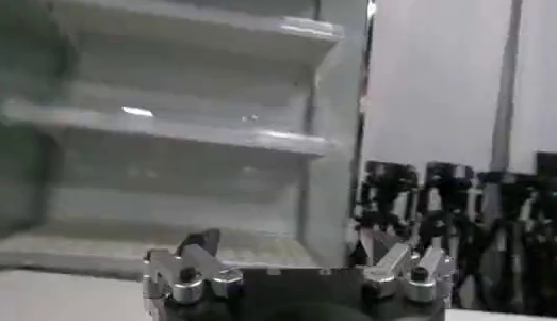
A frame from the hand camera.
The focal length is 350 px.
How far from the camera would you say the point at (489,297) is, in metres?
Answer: Around 1.409 m.
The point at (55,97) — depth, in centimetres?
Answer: I'd estimate 120.1 cm.
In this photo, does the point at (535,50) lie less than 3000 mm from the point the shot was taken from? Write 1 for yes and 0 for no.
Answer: 1
